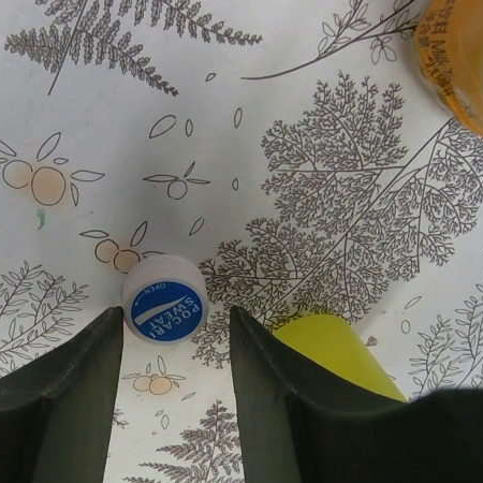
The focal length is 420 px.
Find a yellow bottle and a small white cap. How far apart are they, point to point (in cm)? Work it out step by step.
Yellow bottle: pixel (469, 40), depth ≈ 10.0 cm
Small white cap: pixel (163, 289), depth ≈ 13.6 cm
Offset in the image plane ≈ 9.7 cm
Depth offset = 13.6 - 10.0 = 3.6 cm
Total distance = sqrt(offset in the image plane^2 + depth offset^2) = sqrt(9.7^2 + 3.6^2) = 10.3 cm
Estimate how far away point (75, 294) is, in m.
0.15
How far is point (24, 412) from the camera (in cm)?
5.7
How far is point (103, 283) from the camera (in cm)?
15.4
